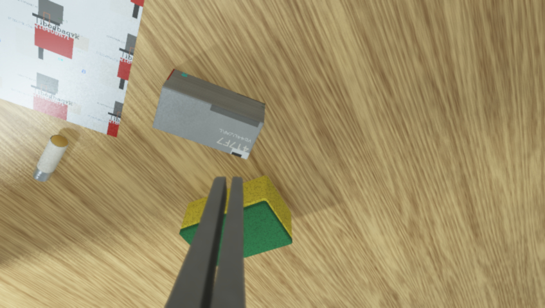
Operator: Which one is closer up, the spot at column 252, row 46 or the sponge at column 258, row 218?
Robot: The closer one is the spot at column 252, row 46.
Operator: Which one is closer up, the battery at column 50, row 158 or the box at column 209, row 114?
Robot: The closer one is the box.
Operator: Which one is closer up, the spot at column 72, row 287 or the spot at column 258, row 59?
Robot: The closer one is the spot at column 258, row 59.
